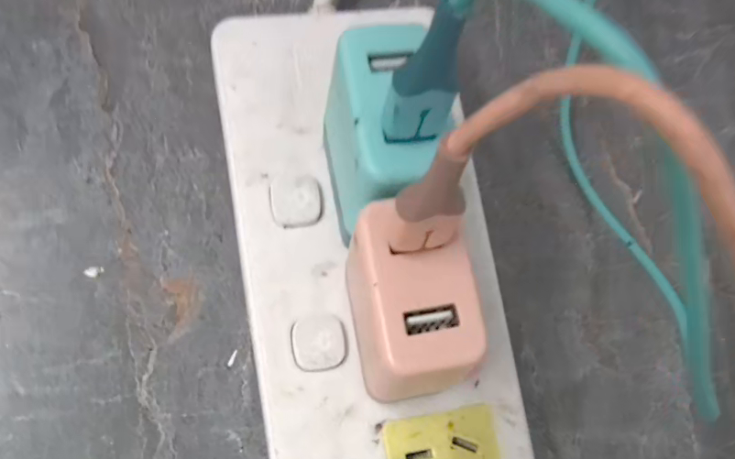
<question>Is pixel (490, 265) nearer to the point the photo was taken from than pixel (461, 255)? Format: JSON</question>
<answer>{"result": false}</answer>
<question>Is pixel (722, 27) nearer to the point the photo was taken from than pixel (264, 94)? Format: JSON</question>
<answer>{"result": false}</answer>
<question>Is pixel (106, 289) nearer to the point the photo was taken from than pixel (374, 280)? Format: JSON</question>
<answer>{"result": false}</answer>
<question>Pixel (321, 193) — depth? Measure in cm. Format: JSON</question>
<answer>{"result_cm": 19.4}</answer>
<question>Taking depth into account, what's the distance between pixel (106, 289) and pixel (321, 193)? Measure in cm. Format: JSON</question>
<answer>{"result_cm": 7.8}</answer>
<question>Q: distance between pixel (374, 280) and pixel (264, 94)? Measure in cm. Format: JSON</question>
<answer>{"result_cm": 8.6}</answer>
